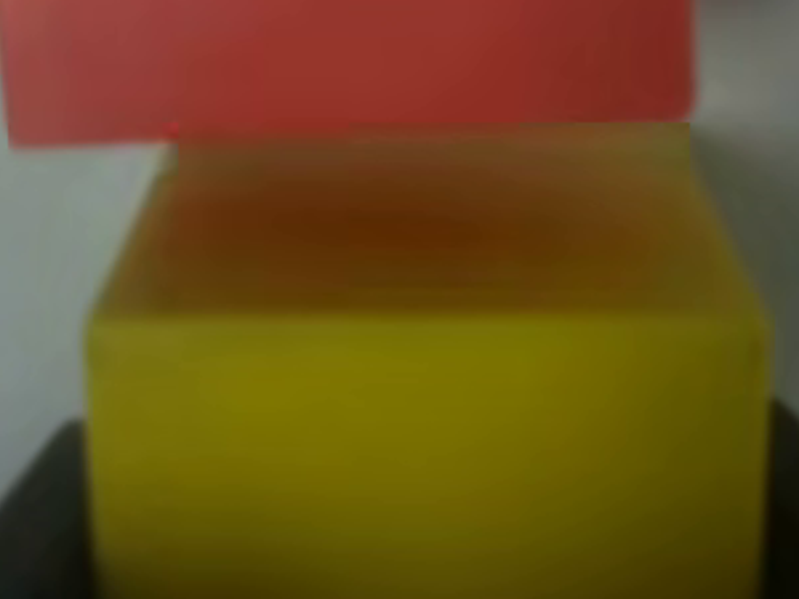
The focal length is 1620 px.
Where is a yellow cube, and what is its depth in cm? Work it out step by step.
Location: (430, 398)
Edges: (91, 423), (765, 423)
Size in pixels = 765 - 91 = 674 px
Real size ≈ 3.9 cm
Depth = focal length * real size / size in pixels = 1620 * 3.9 / 674 = 9.4 cm
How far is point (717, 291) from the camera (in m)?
0.096
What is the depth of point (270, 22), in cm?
9.0
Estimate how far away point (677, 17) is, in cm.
8.8
